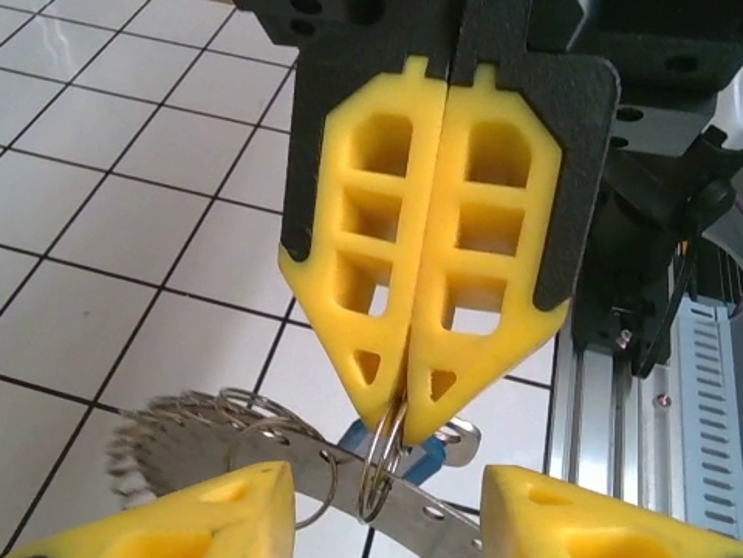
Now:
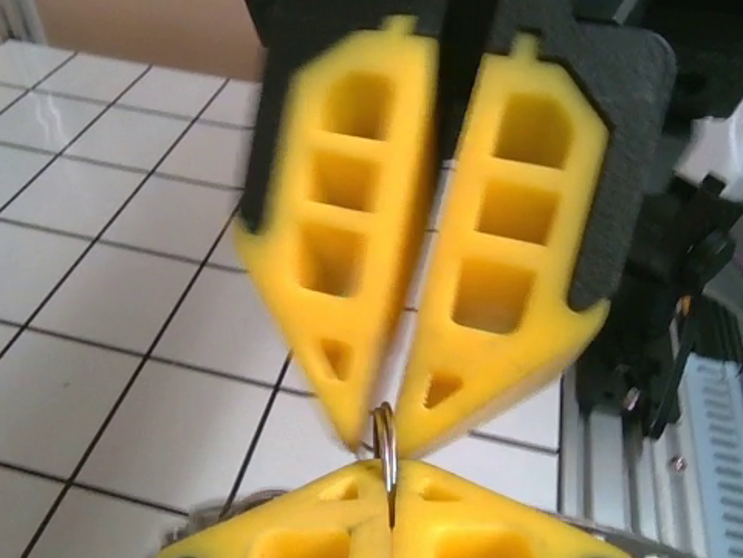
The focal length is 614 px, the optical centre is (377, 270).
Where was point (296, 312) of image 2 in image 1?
moved
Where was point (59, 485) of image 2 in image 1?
[83, 406]
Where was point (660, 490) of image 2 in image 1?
[644, 424]
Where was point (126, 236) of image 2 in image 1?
[138, 168]
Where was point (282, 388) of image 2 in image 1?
[290, 320]
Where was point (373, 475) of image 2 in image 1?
moved
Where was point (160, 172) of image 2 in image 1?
[170, 104]
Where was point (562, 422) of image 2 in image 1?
[556, 359]
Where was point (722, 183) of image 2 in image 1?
[724, 134]
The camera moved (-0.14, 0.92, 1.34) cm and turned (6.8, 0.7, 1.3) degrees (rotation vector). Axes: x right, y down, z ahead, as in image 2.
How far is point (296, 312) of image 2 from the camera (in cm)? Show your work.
Match in image 1: it moved, so can't triangulate
Depth ≈ 9.4 cm
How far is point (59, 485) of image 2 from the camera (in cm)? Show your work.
Match in image 1: (83, 406)
Lens distortion: small
Without the rotation = (83, 406) rotated by (-6.8, -0.7, -1.3) degrees = (67, 493)
Shift in x = 67 - 59 = 8 px, too small to triangulate
Depth ≈ 37.5 cm
